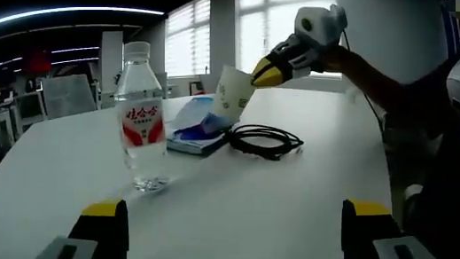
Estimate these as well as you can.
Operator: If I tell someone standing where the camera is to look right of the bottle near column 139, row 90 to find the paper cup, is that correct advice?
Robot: yes
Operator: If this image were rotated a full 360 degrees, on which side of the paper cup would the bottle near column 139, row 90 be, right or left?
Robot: left
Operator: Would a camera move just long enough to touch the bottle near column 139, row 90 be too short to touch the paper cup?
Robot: yes
